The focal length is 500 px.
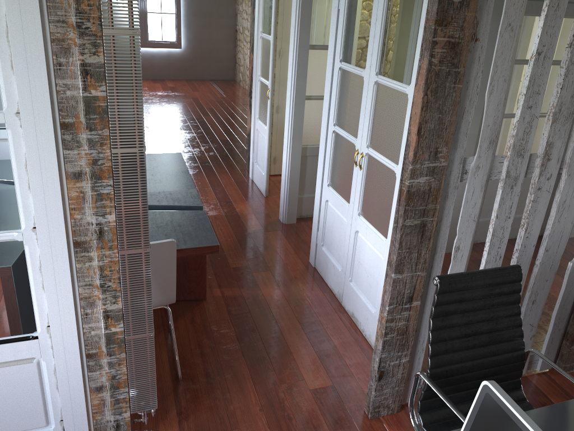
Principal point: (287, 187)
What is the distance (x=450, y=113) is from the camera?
2.02 metres

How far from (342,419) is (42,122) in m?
2.01

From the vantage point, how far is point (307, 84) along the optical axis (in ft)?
14.2

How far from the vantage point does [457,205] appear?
415 centimetres

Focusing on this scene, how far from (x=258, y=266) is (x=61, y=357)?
2049 millimetres

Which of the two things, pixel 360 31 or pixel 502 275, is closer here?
pixel 502 275

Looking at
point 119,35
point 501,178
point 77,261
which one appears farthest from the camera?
point 501,178

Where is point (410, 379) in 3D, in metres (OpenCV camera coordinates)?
(0.65, 1.01, 2.61)

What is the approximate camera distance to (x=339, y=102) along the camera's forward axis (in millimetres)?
3358

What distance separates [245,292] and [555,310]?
77.7 inches

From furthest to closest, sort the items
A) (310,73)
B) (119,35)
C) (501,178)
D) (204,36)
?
(204,36)
(310,73)
(501,178)
(119,35)

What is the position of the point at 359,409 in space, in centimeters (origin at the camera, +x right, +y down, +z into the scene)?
(38, 117, 263)

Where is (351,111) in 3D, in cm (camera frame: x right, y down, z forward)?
(42, -49, 319)

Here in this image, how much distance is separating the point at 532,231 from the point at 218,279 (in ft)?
7.14

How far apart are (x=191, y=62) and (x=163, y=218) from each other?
28.5 feet

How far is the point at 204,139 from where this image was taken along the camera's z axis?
701 cm

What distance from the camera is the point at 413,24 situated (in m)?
2.47

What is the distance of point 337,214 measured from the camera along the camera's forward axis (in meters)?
3.49

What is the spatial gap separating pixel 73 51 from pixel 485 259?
6.71 feet

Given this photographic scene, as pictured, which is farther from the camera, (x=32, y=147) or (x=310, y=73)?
(x=310, y=73)

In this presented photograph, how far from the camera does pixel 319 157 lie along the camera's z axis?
3.68m

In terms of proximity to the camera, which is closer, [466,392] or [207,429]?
[466,392]

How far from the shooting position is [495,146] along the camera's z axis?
7.30ft
